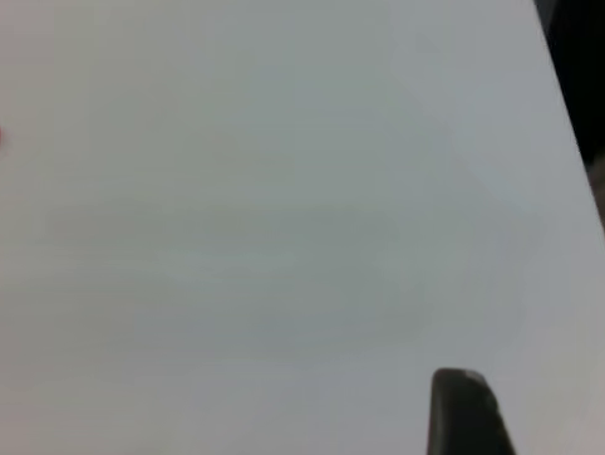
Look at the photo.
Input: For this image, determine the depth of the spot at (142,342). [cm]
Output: It's about 49.6 centimeters away.
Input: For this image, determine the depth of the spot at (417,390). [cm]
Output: It's about 49.0 centimeters away.
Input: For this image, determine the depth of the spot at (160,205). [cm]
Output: It's about 54.9 centimeters away.
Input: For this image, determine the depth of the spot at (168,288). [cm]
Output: It's about 51.6 centimeters away.
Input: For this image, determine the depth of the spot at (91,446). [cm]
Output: It's about 46.1 centimeters away.
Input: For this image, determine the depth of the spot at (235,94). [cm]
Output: It's about 60.6 centimeters away.
